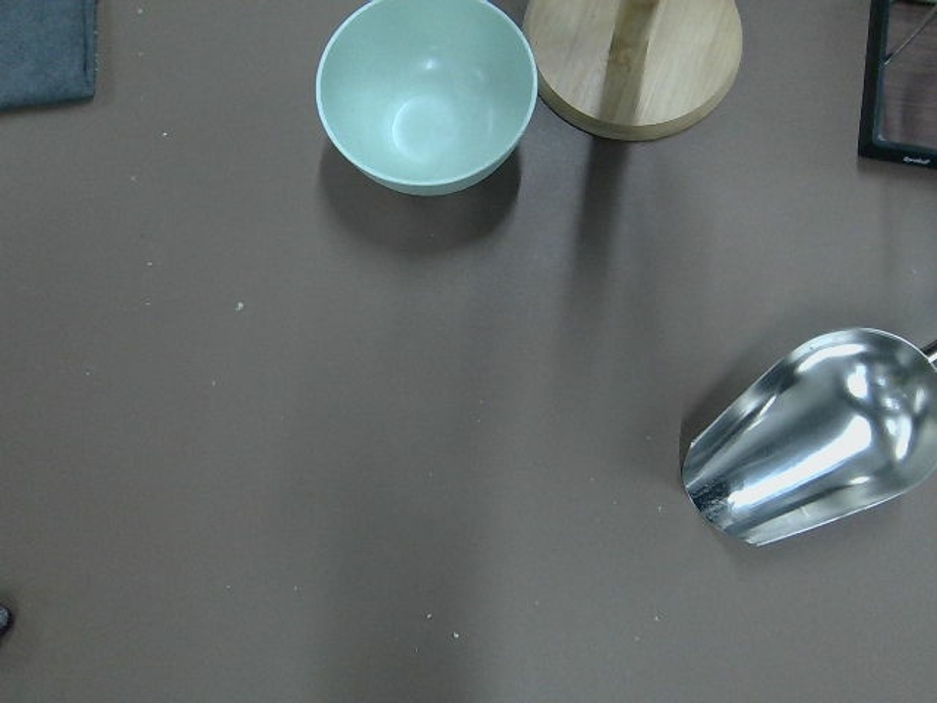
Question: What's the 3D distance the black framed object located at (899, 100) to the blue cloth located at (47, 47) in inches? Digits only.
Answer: 23.3

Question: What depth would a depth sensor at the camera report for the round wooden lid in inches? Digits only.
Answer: 18.0

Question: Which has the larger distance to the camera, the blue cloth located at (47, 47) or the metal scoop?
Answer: blue cloth

